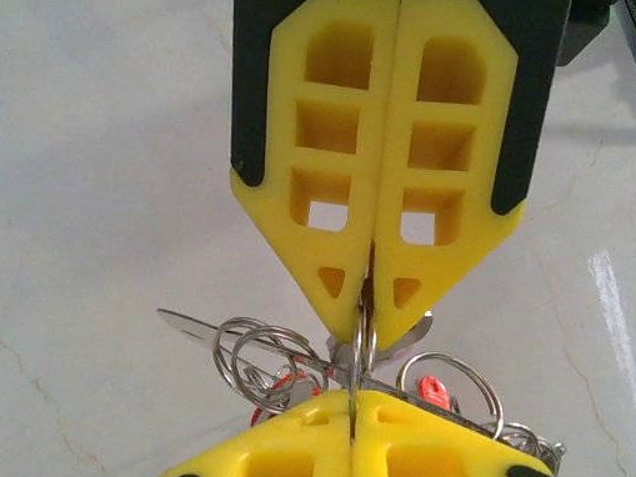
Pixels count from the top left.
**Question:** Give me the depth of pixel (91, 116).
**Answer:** roughly 40.8 centimeters

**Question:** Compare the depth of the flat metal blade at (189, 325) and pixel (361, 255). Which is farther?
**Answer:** the flat metal blade at (189, 325)

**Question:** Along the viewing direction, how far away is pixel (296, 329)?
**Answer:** roughly 29.2 centimeters

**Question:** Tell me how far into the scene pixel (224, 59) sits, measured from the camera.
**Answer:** roughly 40.8 centimeters

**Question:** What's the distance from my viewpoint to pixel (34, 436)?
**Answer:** roughly 29.5 centimeters

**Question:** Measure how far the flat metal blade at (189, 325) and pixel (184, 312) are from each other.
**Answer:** roughly 1.0 centimeters

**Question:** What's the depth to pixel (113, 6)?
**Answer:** roughly 47.0 centimeters

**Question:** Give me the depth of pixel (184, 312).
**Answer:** roughly 31.2 centimeters

